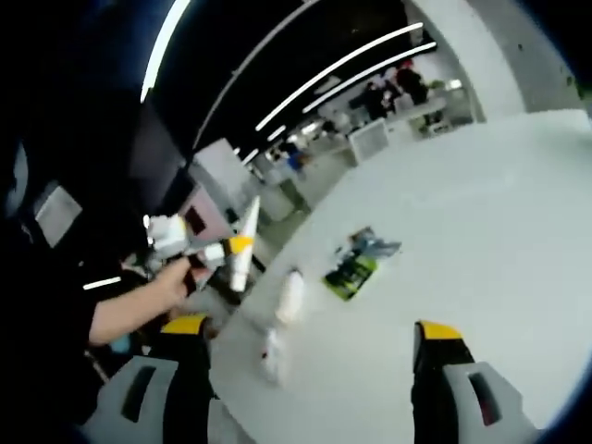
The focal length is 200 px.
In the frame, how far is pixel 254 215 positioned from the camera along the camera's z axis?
0.378 m

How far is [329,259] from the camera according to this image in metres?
0.476

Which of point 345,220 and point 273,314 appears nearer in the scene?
point 273,314

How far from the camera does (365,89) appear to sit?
11.369 ft

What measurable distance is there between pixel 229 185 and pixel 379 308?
4475mm

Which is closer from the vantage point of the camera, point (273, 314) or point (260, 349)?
point (260, 349)

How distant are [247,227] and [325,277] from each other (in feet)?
0.653

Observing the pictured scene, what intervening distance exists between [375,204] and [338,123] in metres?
4.316

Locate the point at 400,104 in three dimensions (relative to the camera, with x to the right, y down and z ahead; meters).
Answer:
(1.799, -2.474, 2.907)

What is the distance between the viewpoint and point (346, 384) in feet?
0.643

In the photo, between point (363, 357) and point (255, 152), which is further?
point (255, 152)

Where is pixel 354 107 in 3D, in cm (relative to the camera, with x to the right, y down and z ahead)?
(107.0, -284.7, 377.9)

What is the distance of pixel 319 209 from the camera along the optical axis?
2.755 feet

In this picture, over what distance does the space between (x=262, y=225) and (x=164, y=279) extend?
414.7 cm

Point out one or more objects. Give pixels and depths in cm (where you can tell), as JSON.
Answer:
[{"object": "smaller white bottle", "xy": [274, 353], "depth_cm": 29.8}, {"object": "worktop", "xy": [481, 240]}]

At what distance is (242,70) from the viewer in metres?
2.178

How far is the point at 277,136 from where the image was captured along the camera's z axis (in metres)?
4.568

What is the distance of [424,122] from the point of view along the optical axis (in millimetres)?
2309
